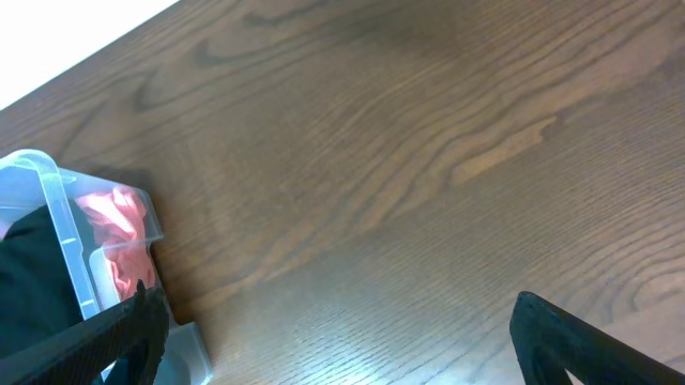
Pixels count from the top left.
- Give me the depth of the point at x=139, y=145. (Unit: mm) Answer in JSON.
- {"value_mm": 414}
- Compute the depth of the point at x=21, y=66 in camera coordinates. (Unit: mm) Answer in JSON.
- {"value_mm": 411}
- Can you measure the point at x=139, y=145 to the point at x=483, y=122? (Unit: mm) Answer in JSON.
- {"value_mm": 391}
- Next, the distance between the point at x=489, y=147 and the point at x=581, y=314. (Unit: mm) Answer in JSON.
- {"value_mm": 182}
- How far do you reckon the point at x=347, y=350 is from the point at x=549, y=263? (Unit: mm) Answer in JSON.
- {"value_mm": 218}
